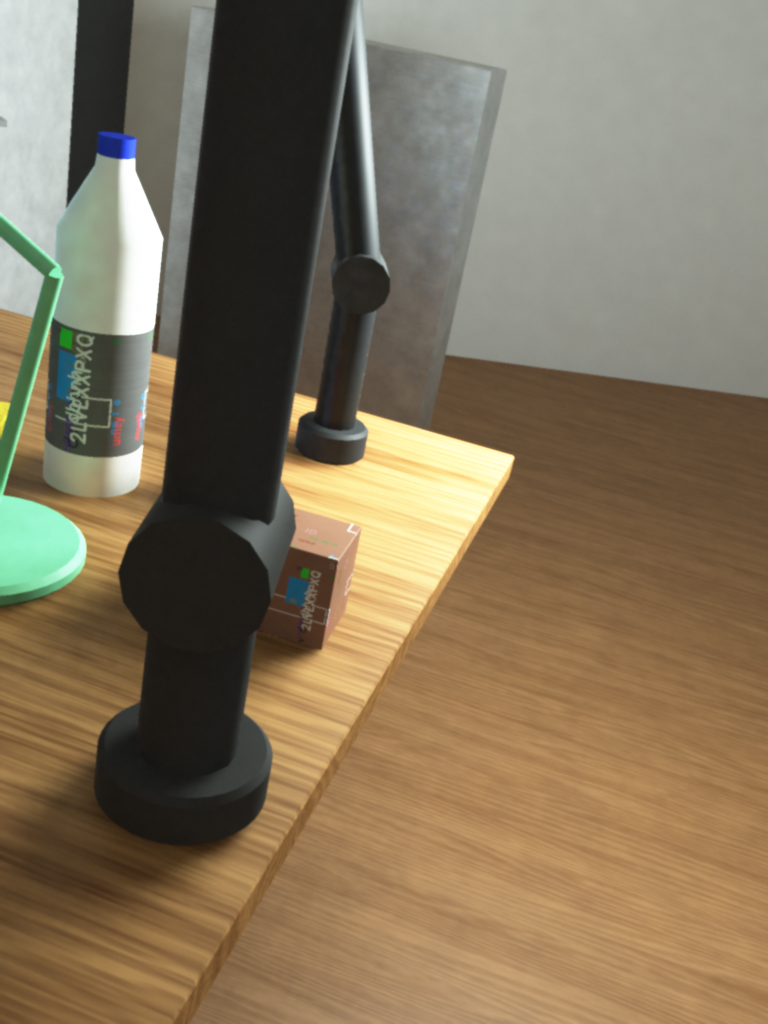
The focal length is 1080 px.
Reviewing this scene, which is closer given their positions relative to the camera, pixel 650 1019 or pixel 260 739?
pixel 260 739

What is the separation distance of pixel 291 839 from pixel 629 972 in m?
0.907

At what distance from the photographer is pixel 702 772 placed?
71.44 inches

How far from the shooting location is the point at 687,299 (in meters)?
3.780

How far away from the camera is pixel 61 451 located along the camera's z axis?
96.9 centimetres

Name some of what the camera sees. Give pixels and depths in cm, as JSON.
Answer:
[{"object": "bottle", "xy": [102, 329], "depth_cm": 91.7}]

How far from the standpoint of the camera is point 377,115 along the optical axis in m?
2.370

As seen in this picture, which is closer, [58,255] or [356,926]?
[58,255]

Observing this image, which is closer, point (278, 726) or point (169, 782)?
point (169, 782)

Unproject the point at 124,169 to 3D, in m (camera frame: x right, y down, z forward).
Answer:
(-0.214, -0.282, 0.891)

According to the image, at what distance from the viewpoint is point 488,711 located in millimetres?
1859

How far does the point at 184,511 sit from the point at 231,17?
0.228 metres

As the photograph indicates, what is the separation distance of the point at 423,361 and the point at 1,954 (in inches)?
83.06

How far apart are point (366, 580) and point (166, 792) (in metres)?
0.364

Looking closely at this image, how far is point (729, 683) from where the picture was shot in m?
2.094

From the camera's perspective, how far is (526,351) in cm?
377.8

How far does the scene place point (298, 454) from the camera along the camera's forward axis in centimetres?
116.1

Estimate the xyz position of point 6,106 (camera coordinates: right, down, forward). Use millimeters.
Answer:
(-788, -847, 2261)
